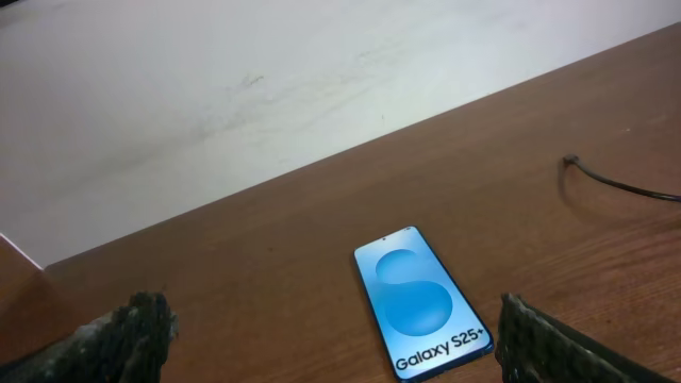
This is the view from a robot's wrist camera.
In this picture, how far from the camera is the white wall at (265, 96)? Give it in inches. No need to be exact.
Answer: 23
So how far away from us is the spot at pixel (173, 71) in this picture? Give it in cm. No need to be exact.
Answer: 54
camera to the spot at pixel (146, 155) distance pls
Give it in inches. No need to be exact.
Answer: 23
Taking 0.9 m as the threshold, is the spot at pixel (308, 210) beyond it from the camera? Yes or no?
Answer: No.
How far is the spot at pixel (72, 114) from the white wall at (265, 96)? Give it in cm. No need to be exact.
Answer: 31
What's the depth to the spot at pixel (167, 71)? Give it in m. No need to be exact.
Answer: 0.54
